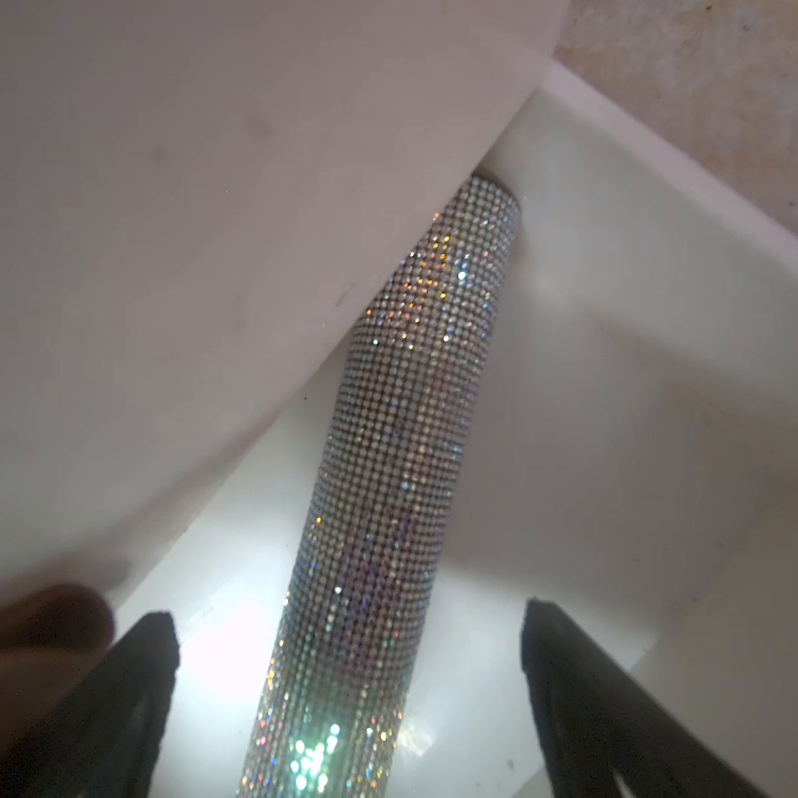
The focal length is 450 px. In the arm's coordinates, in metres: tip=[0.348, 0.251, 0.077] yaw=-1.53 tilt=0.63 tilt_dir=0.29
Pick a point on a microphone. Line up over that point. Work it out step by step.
Microphone: pixel (394, 481)
Going straight down, the gripper lands at: (361, 612)
Offset right in the picture ≈ 0.009 m
Offset up in the picture ≈ 0.032 m
Picture right, in the arm's axes = (cos(yaw), sin(yaw)) = (cos(-1.53), sin(-1.53)) = (0.041, -0.999)
Picture up, in the arm's axes = (-sin(yaw), cos(yaw)) = (0.999, 0.041)
Move = offset right × picture right + offset up × picture up = 0.009 × (0.041, -0.999) + 0.032 × (0.999, 0.041) = (0.032, -0.008) m
Target = tip + move = (0.348, 0.251) + (0.032, -0.008) = (0.380, 0.243) m
Length of the move = √(0.032² + (-0.008)²) = 0.033 m
Lined up before moving (within 0.02 m)? 0.033 ≥ 0.02, so no
